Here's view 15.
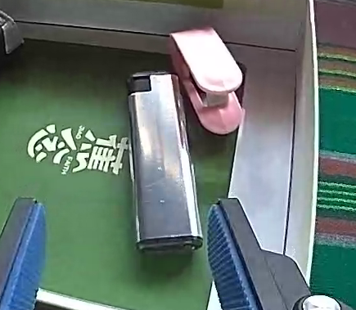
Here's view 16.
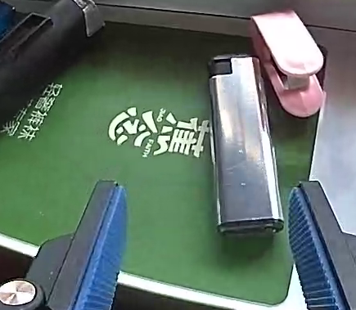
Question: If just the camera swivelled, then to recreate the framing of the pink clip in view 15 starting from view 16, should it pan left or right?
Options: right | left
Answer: right

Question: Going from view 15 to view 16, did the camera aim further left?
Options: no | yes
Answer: yes

